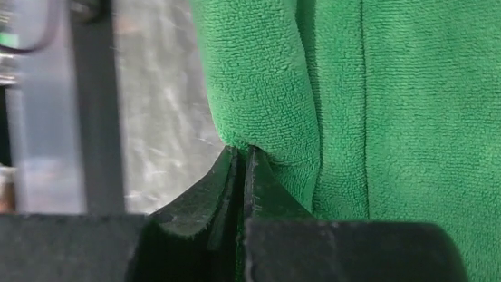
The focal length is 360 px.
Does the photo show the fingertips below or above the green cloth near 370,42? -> In the photo, the fingertips are below the green cloth near 370,42.
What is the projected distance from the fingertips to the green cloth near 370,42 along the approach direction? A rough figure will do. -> Close to 0.02 metres.
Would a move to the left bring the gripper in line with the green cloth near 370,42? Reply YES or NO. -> NO
